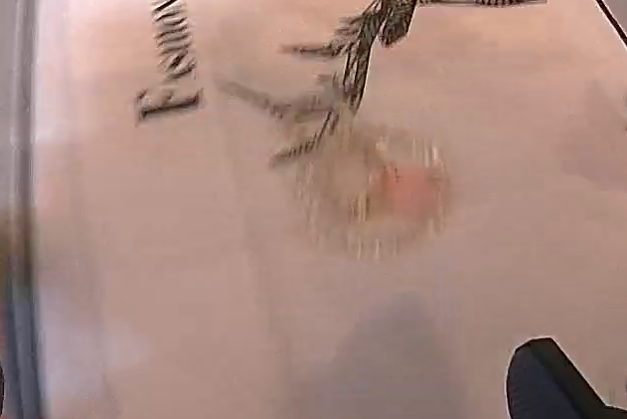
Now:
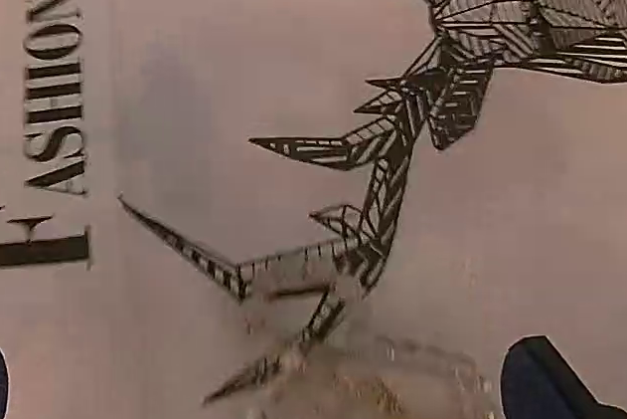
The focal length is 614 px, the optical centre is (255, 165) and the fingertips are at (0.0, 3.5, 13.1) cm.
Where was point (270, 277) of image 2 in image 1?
[297, 106]
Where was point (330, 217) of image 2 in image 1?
[327, 78]
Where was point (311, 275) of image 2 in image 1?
[319, 104]
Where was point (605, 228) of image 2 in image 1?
[510, 78]
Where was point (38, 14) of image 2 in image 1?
[159, 10]
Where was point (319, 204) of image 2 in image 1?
[319, 73]
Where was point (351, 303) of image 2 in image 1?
[345, 116]
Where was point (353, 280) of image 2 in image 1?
[344, 105]
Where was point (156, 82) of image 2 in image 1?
[226, 31]
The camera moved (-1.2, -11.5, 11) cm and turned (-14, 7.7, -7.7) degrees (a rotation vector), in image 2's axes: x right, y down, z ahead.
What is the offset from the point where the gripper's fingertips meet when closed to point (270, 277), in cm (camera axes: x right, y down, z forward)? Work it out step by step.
Match in image 1: (297, 106)
Lens distortion: small
Without the rotation = (297, 106) rotated by (14, -7.7, 7.7) degrees = (233, -51)
Shift in y = -51 - 277 = -328 px
Pixels from centre = -51 - 165 = -216 px
Depth = (focal length × move down - pixels from centre × move ahead) / shift = (614 × (-11.5) - (-216) × 11) / (-328) = (-7061 - (-2376)) / (-328) = -4685 / (-328) = 14.3 cm
Right of the camera = (x - centre x) × depth / focal length = (270 - 255) × 14.3 / 614 = 0.3 cm
Down from the camera = (y - centre y) × depth / focal length = (277 - 165) × 14.3 / 614 = 2.6 cm
Offset = (right, down, depth) - fingertips = (0.3, 2.6, 14.3) - (0.0, 3.5, 13.1) = (0.3, -0.9, 1.2) cm
Between the fingers? maybe
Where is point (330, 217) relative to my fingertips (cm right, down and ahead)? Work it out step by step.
Match in image 1: (327, 78)
Lens distortion: small
Without the rotation = (327, 78) rotated by (14, -7.7, 7.7) degrees = (268, -76)
Shift in y = -76 - 217 = -293 px
Pixels from centre = -76 - 165 = -241 px
Depth = (focal length × move down - pixels from centre × move ahead) / shift = (614 × (-11.5) - (-241) × 11) / (-293) = (-7061 - (-2651)) / (-293) = -4410 / (-293) = 15.1 cm
Right of the camera = (x - centre x) × depth / focal length = (330 - 255) × 15.1 / 614 = 1.8 cm
Down from the camera = (y - centre y) × depth / focal length = (217 - 165) × 15.1 / 614 = 1.3 cm
Offset = (right, down, depth) - fingertips = (1.8, 1.3, 15.1) - (0.0, 3.5, 13.1) = (1.8, -2.2, 2.0) cm
Between the fingers? no
